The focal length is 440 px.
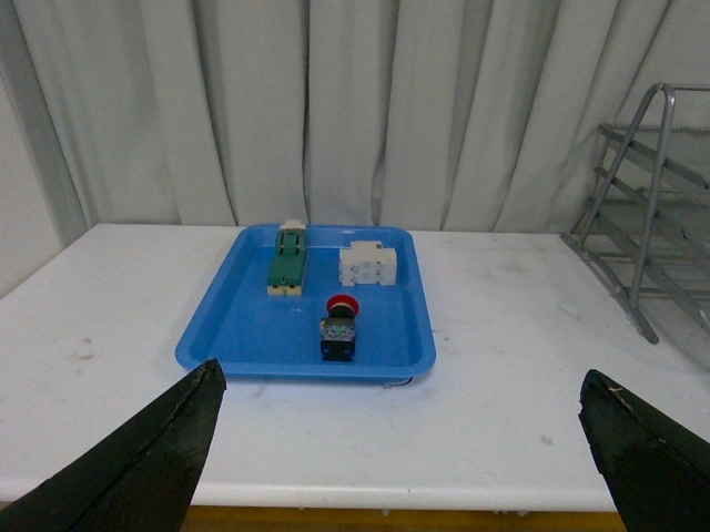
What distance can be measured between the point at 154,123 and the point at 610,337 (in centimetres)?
69.3

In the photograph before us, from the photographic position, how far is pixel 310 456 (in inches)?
15.00

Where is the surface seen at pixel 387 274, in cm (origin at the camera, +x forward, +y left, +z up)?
(60.2, -4.5, -0.2)

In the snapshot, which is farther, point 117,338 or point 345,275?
point 345,275

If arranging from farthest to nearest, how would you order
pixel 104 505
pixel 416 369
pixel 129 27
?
pixel 129 27 → pixel 416 369 → pixel 104 505

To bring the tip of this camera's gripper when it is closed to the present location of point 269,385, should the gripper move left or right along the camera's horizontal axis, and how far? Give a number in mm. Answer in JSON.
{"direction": "left", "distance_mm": 96}

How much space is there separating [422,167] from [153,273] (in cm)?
42.9

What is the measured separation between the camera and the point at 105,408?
16.66 inches

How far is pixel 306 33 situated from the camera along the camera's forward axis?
23.35 inches

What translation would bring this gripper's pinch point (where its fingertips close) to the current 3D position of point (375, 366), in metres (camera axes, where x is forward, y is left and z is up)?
(0.333, -0.012, -0.070)

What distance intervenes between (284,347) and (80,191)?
19.40 inches

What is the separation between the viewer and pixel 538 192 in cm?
70.6

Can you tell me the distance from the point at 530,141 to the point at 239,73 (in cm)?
43.2

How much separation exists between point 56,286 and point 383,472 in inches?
20.23

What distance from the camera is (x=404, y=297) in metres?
0.577

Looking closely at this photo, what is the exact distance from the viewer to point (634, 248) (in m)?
0.568

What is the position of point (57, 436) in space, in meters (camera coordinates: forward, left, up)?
(0.395, 0.268, -0.147)

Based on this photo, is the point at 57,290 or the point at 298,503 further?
the point at 57,290

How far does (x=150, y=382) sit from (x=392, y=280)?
32.0cm

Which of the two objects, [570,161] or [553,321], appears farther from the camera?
[570,161]

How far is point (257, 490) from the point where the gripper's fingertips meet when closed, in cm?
30.9

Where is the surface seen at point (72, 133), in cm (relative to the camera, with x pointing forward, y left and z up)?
(67.4, 43.3, 21.4)

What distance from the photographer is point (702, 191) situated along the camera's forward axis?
1.485ft

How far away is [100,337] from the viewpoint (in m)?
0.513

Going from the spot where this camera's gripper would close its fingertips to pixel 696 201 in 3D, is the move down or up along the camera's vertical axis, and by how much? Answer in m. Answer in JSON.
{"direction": "up", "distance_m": 0.100}

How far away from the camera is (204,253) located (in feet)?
2.239

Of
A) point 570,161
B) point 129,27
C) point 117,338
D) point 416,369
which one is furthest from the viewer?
point 570,161
